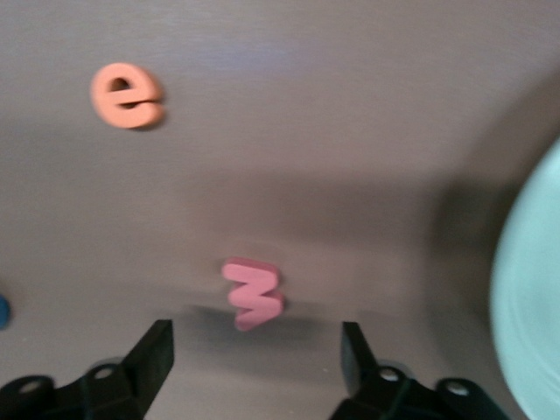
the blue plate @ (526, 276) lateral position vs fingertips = 4.6 inches right
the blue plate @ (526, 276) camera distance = 5.7 inches
